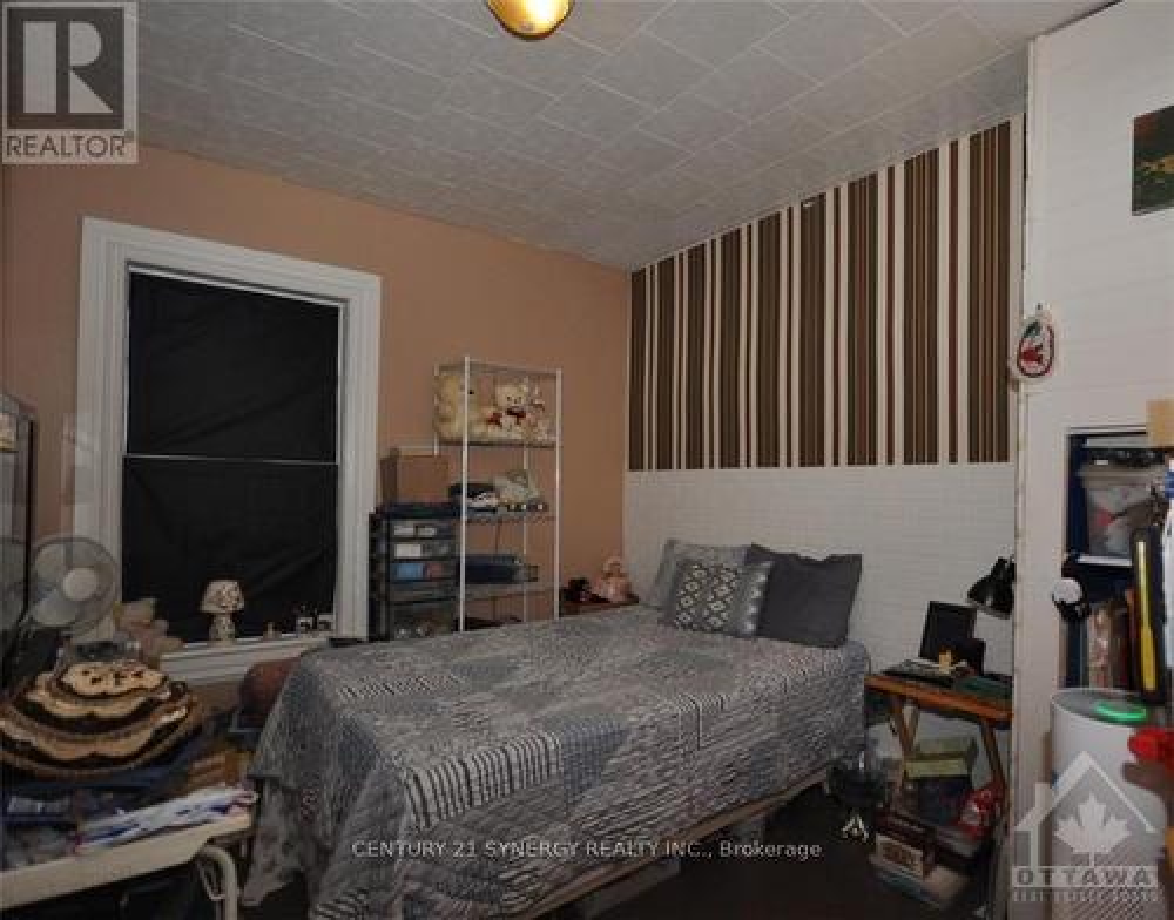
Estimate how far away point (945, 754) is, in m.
2.459
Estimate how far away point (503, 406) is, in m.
3.559
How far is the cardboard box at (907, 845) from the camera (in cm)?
220.5
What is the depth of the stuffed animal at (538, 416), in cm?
373.7
